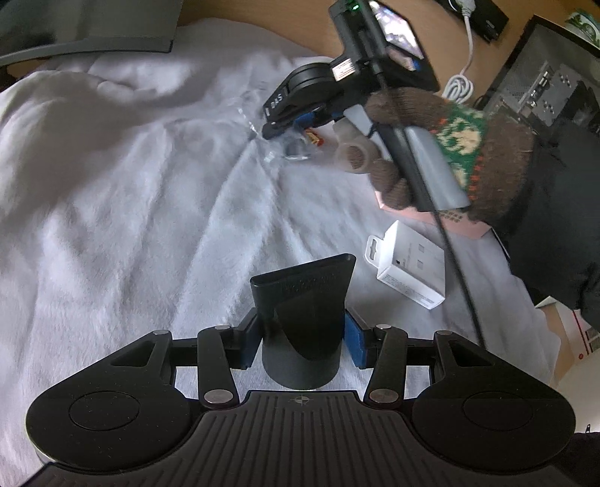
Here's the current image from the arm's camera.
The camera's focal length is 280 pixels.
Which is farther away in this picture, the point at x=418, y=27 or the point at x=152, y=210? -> the point at x=418, y=27
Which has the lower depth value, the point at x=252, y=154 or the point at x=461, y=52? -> the point at x=252, y=154
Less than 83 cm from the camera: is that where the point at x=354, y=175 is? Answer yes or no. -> yes
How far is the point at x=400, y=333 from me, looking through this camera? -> ~9.5 cm
